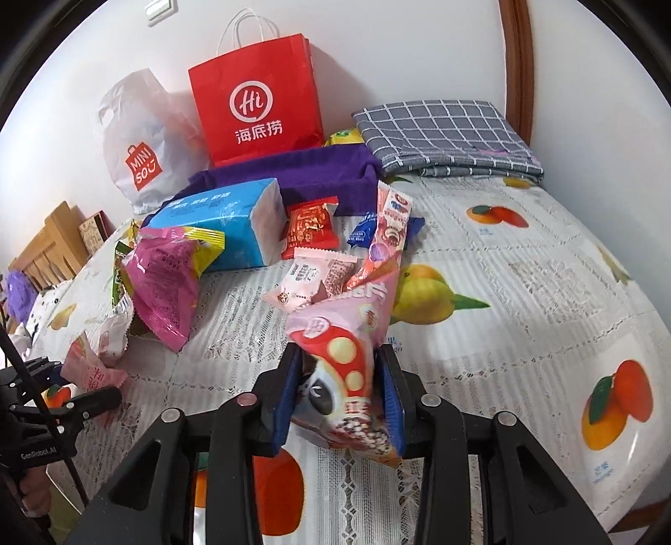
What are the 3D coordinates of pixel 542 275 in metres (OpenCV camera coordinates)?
(0.177, -0.008, 0.177)

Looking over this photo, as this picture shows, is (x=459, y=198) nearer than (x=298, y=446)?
No

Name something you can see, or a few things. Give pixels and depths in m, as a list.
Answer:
- blue tissue pack (218, 218): 0.201 m
- purple towel (293, 176): 0.410 m
- red spotted mushroom (335, 335): 0.104 m

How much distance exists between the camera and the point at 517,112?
40.5 cm

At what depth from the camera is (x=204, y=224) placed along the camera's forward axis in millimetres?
204

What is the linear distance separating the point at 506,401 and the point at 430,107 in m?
0.546

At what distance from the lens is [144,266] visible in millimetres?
154

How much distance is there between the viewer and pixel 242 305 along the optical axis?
19.7 cm

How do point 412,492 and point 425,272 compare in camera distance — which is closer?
point 412,492

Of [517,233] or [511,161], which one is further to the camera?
[511,161]

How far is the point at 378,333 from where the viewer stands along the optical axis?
11.5 cm

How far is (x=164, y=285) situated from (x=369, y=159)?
28.6 cm

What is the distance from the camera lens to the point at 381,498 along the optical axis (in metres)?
0.090

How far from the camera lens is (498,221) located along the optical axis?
24.6cm

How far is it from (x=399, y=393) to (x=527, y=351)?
0.369 feet

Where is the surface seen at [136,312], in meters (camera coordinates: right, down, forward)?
(-0.181, 0.024, 0.175)

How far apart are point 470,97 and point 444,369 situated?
0.613 metres

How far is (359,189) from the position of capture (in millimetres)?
267
